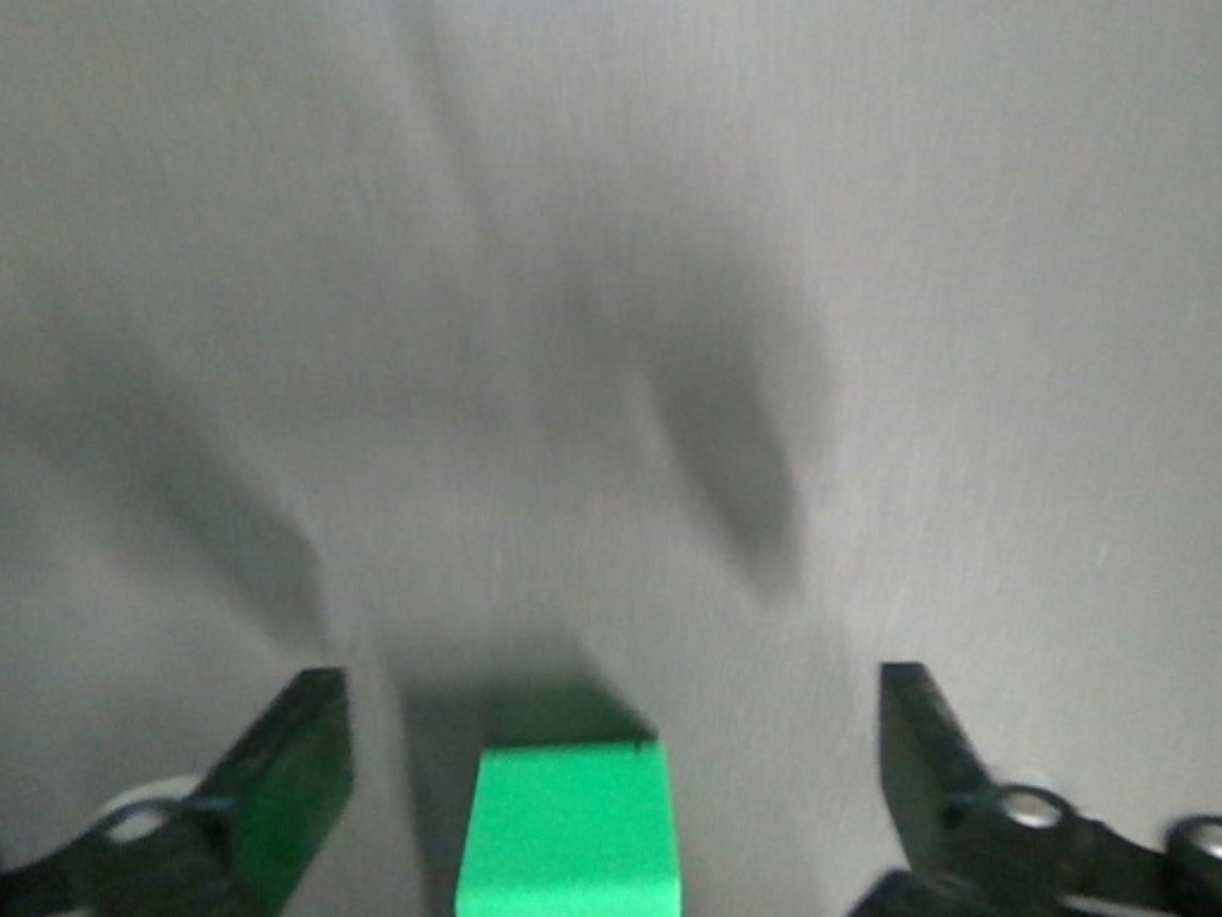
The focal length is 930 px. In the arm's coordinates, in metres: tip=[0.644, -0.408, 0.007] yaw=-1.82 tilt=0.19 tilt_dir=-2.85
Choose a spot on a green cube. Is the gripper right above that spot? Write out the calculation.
Green cube: pixel (566, 846)
Where the gripper would land: (615, 700)
Error right in the image ≈ -0.009 m
Error up in the image ≈ -0.010 m
Image right, in the arm's axes = (cos(yaw), sin(yaw)) = (cos(-1.82), sin(-1.82)) = (-0.247, -0.969)
Image up, in the arm's axes = (-sin(yaw), cos(yaw)) = (0.969, -0.247)
Move = error right × image right + error up × image up = -0.009 × (-0.247, -0.969) + (-0.010) × (0.969, -0.247) = (-0.007, 0.011) m
Goal = tip + move = (0.644, -0.408) + (-0.007, 0.011) = (0.637, -0.397) m
Distance to move = √((-0.007)² + 0.011²) = 0.013 m
Lined up (within 0.02 m)? 0.013 < 0.02, so yes
